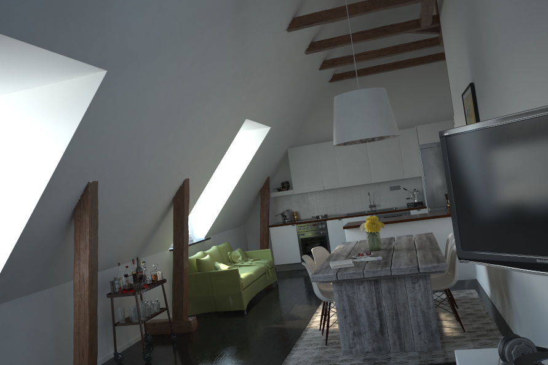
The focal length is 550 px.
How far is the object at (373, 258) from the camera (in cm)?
519.1
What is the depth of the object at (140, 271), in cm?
607.8
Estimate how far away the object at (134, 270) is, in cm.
627.4
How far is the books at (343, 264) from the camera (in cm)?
507.1
